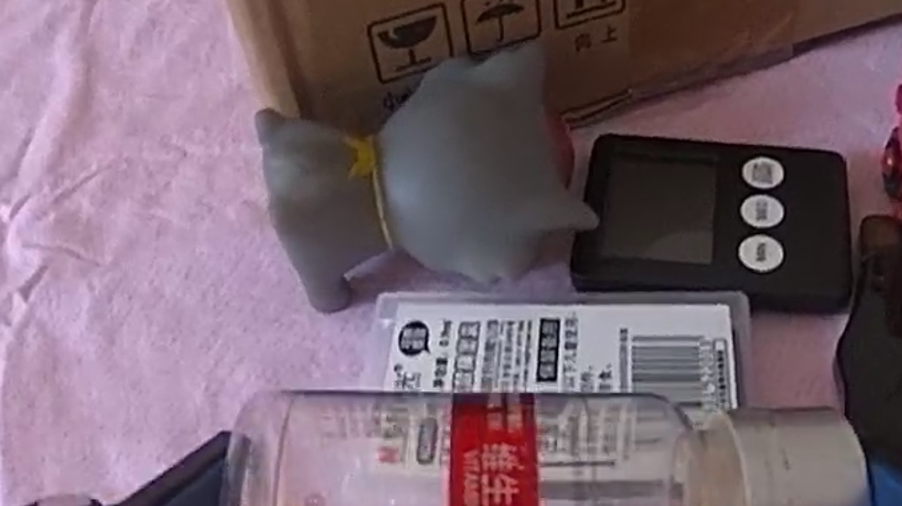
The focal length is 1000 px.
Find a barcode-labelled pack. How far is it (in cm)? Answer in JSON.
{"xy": [674, 348], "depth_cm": 21.9}
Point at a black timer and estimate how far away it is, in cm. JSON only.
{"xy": [689, 215], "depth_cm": 25.0}
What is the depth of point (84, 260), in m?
0.259
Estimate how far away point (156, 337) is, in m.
0.240
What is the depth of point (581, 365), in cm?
21.7
